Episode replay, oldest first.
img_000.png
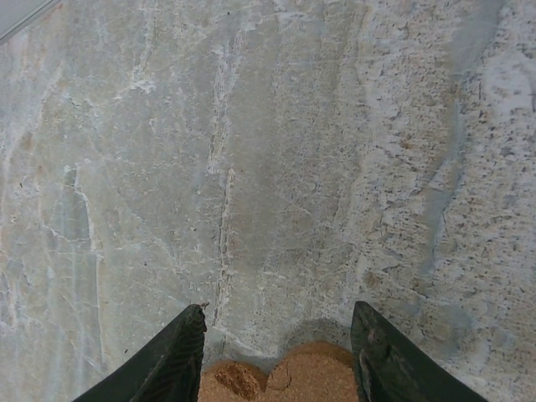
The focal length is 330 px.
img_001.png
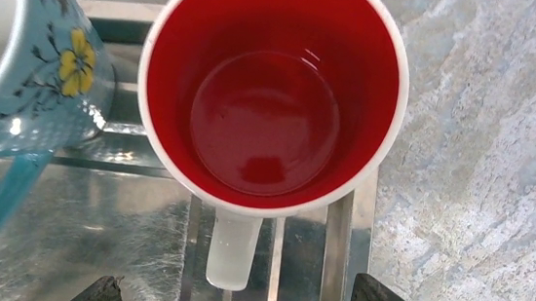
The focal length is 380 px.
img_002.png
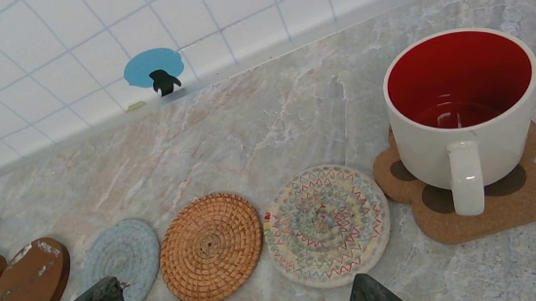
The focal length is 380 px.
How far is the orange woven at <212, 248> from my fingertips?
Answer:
~0.261m
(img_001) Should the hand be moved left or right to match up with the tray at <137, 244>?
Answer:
Left
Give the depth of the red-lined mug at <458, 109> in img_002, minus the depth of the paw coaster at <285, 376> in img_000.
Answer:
0.198m
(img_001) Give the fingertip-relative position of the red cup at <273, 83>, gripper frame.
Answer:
0.019m to the right, 0.023m up, 0.116m forward
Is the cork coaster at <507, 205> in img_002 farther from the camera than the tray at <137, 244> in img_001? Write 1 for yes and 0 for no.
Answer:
1
